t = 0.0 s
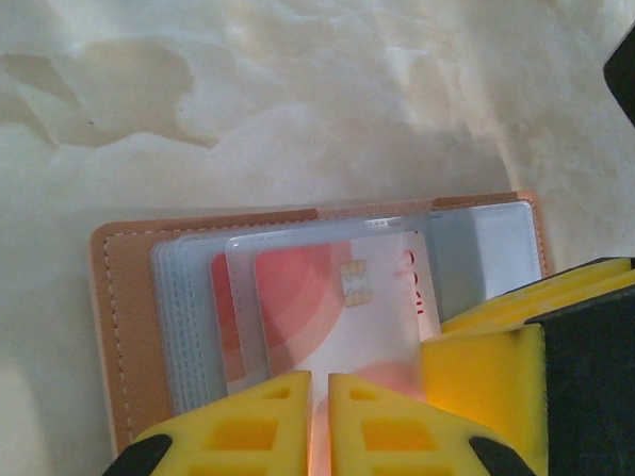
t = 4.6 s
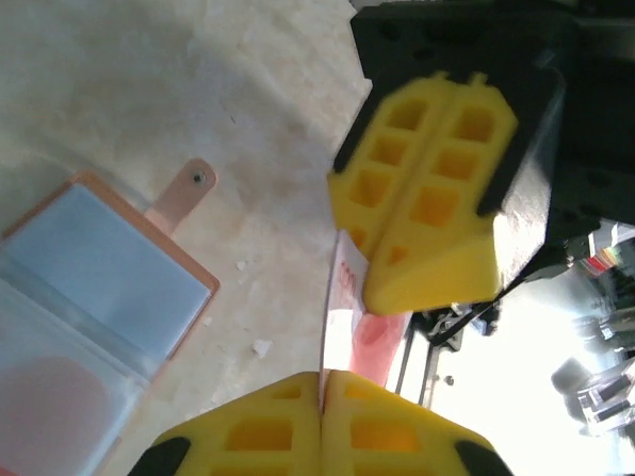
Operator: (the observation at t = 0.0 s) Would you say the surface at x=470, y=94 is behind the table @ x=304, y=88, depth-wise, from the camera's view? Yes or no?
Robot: Yes
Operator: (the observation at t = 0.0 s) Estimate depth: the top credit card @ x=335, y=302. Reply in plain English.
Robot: It's roughly 10.3 cm from the lens.
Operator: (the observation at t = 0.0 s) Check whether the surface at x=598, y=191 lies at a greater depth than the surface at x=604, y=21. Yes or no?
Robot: No
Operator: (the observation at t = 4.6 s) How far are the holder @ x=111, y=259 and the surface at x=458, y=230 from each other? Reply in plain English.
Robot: ~19.2 cm
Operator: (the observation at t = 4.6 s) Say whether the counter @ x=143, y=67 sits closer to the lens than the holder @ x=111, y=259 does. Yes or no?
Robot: No
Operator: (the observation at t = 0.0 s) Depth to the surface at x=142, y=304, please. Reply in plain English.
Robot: Roughly 8.6 cm.
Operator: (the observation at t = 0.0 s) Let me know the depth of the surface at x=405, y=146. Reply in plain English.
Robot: Its depth is about 14.3 cm.
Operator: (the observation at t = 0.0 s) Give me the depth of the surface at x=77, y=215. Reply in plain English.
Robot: Close to 8.9 cm.
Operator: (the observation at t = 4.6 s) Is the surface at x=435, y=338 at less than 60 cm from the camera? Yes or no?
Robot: Yes
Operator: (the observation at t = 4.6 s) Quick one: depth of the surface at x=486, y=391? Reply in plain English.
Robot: Roughly 44.0 cm.
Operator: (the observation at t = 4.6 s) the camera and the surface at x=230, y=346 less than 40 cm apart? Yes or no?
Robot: Yes
